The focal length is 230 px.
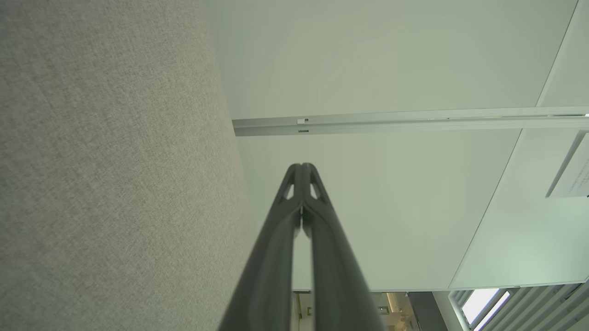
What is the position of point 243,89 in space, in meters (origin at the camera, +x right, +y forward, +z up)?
(-0.156, 0.692, 0.208)

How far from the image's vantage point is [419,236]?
99.1 centimetres

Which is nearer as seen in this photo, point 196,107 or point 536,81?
point 196,107

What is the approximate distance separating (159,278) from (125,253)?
0.053m

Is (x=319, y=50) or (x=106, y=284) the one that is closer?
(x=106, y=284)

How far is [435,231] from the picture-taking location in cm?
97.2

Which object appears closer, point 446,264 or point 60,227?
point 60,227

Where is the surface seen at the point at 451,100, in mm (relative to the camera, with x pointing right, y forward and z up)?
(480, 675, 172)

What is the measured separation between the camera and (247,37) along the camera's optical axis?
0.617 meters

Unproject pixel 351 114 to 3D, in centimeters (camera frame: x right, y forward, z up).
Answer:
(18.1, 71.1, 13.5)

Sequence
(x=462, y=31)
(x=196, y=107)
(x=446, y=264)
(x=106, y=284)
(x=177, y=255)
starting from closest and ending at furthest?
(x=106, y=284) < (x=177, y=255) < (x=196, y=107) < (x=462, y=31) < (x=446, y=264)

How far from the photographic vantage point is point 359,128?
2.361ft

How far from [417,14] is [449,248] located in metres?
1.000

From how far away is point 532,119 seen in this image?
0.681m

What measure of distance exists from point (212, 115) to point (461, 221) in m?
1.084

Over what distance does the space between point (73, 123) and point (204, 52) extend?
21.3 centimetres

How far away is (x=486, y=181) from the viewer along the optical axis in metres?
0.828

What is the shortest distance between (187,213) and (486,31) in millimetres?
838

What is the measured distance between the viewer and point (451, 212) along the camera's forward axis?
91.0 cm

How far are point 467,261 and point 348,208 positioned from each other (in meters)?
0.693

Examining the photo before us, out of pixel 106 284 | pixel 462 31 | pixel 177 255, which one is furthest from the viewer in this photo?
pixel 462 31

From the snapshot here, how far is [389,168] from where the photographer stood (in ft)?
2.689

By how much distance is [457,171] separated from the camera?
2.649 ft
